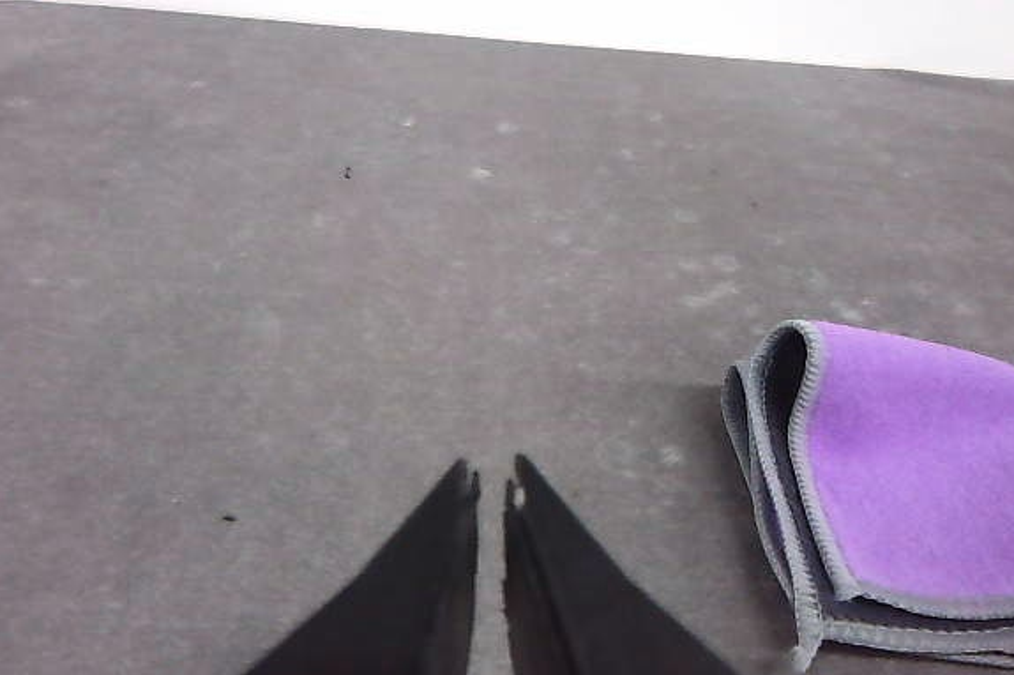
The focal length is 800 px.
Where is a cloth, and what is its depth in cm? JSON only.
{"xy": [917, 486], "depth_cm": 27.0}
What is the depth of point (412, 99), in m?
0.569
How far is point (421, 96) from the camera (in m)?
0.577
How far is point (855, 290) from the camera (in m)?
0.404
